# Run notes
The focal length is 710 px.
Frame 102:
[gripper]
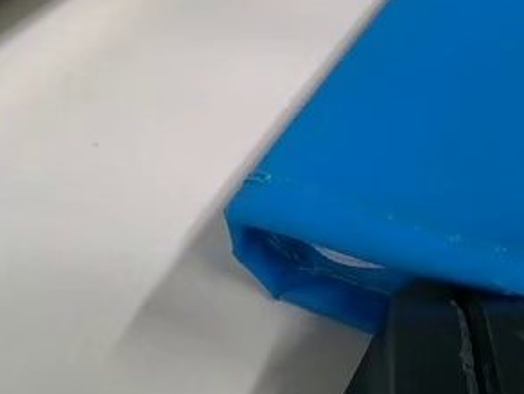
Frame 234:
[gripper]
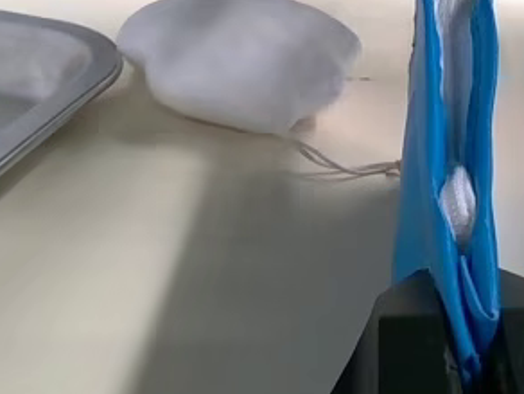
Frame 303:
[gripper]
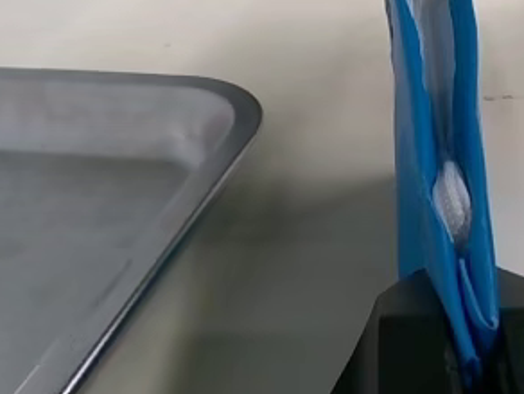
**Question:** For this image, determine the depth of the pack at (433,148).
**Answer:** Its depth is about 9 cm.

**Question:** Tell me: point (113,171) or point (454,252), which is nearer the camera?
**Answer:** The nearer one is point (454,252).

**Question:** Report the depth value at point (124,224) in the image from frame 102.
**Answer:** I'd estimate 13 cm.

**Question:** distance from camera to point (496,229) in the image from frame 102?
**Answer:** Its depth is about 8 cm.

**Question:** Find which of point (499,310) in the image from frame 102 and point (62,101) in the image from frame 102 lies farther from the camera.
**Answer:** Looks like point (62,101) in the image from frame 102.

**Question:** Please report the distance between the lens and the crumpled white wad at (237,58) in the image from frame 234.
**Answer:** 27 cm or so.

